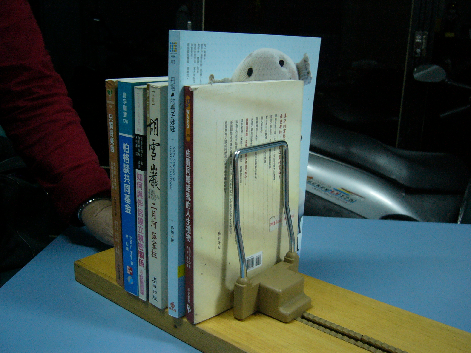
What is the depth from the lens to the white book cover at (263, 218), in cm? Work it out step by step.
Edge pixels: (230, 83), (230, 307)
Actual size across the line of sight ≈ 21.5 cm
Size in pixels = 307 - 83 = 224 px
Focal length ≈ 480 px
Depth = focal length × actual size / size in pixels = 480 × 21.5 / 224 = 46.1 cm
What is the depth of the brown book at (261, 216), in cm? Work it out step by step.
Edge pixels: (231, 82), (231, 308)
Actual size across the line of sight ≈ 21.6 cm
Size in pixels = 308 - 82 = 226 px
Depth = focal length × actual size / size in pixels = 480 × 21.6 / 226 = 45.9 cm
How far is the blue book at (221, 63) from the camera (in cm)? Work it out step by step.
Edge pixels: (183, 30), (180, 317)
Actual size across the line of sight ≈ 28.5 cm
Size in pixels = √((183 - 180)² + (317 - 30)²) = 287 px
Depth = focal length × actual size / size in pixels = 480 × 28.5 / 287 = 47.7 cm
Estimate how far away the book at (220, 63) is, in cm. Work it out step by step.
Edge pixels: (181, 30), (181, 316)
Actual size across the line of sight ≈ 28.3 cm
Size in pixels = 316 - 30 = 286 px
Depth = focal length × actual size / size in pixels = 480 × 28.3 / 286 = 47.5 cm
